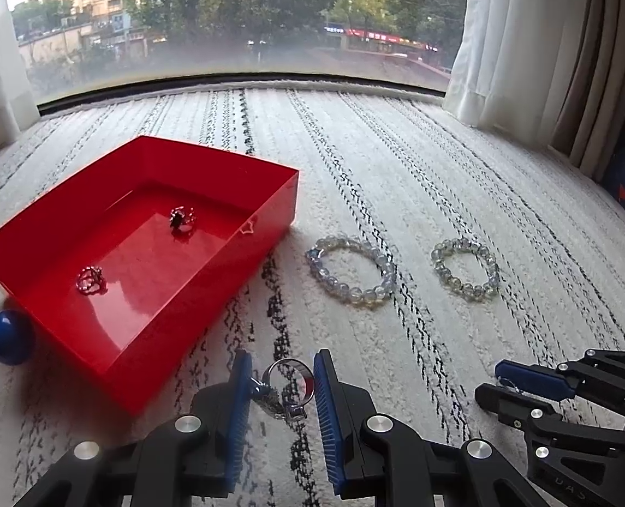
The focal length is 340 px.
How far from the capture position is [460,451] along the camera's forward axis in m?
0.068

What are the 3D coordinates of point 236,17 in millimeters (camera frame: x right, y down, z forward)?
(-135, -472, 532)

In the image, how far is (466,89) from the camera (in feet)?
1.931

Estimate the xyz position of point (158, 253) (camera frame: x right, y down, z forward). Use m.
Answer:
(-0.120, -0.001, 0.243)

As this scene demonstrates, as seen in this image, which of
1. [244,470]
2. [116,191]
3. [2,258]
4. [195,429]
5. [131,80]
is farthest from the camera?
[131,80]

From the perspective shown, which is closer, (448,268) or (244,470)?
(244,470)

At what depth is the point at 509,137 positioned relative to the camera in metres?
0.639

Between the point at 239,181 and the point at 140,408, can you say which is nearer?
the point at 140,408

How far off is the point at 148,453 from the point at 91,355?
0.150 metres

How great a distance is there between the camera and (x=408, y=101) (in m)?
0.676

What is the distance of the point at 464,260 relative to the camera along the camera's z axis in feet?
0.931

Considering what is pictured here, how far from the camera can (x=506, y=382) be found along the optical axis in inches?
7.32

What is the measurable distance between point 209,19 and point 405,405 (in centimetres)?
69.7

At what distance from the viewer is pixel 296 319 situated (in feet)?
0.706

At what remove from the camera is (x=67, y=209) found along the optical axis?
231 millimetres

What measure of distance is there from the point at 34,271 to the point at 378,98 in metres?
0.672

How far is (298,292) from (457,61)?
648 millimetres

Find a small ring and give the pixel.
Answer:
[287, 390]
